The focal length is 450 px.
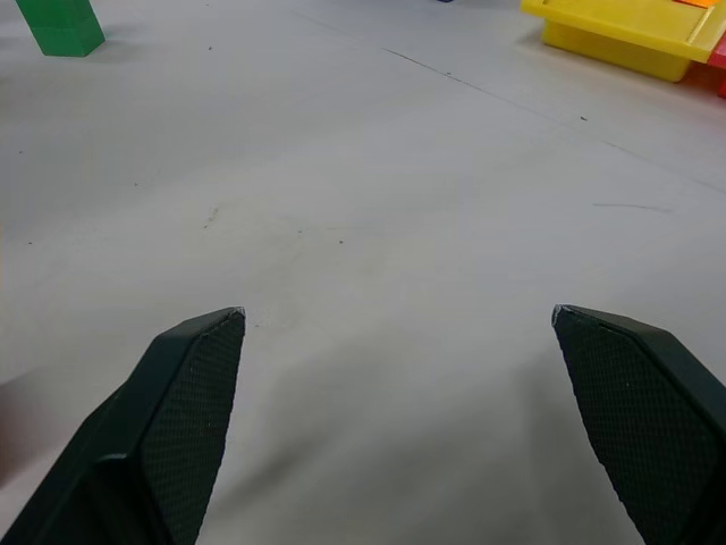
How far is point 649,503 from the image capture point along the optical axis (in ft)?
0.228

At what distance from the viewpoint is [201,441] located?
7.4 centimetres

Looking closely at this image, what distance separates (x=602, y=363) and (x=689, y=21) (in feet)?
1.075

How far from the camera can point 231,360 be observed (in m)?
0.094

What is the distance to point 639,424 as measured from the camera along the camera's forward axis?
0.236 feet

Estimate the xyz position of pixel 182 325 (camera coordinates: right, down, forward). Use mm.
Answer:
(-33, 10, 84)

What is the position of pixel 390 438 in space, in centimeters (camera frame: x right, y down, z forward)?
(0.9, 4.5, 12.2)

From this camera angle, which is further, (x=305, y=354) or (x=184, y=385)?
(x=305, y=354)

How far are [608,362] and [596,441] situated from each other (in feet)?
0.054

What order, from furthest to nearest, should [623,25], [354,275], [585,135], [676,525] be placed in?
[623,25] > [585,135] > [354,275] > [676,525]

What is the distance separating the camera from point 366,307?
0.162 metres

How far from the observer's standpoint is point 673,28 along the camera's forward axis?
297 mm

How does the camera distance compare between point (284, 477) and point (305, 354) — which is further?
point (305, 354)

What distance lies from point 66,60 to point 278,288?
0.947ft

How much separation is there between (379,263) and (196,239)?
78 mm

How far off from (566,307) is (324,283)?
0.303 feet

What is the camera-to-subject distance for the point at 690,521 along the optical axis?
0.062 metres

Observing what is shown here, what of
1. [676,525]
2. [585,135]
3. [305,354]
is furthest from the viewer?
[585,135]

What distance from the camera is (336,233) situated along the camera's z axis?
0.192m

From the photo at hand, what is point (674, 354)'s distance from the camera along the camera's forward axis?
0.071 meters

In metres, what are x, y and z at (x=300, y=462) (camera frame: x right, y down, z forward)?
(-0.015, 0.050, 0.116)

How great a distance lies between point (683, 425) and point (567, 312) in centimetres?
3.7

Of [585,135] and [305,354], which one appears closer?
[305,354]
